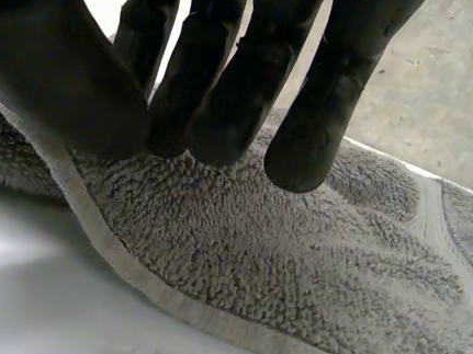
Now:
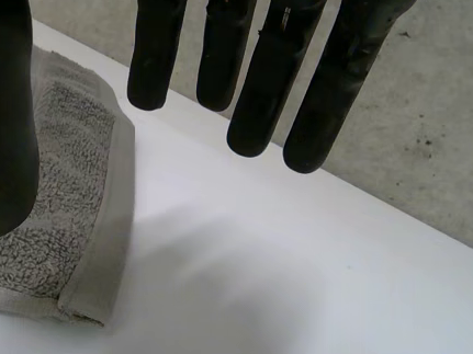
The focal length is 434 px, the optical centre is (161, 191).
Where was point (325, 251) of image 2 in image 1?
out of view
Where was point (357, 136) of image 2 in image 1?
out of view
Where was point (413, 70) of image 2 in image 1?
out of view
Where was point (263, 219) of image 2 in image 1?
out of view
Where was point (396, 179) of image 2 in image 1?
out of view
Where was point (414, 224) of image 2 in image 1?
out of view
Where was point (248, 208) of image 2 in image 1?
out of view
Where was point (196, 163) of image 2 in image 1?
out of view
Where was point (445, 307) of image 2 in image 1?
out of view
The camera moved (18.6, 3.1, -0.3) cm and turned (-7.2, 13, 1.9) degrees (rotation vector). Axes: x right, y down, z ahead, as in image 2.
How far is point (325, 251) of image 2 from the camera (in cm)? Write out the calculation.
Same point in image 1: out of view, so can't triangulate
Depth by eye ≈ 33.2 cm
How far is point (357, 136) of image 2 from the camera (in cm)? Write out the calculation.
Same point in image 1: out of view, so can't triangulate
Depth by eye ≈ 49.5 cm
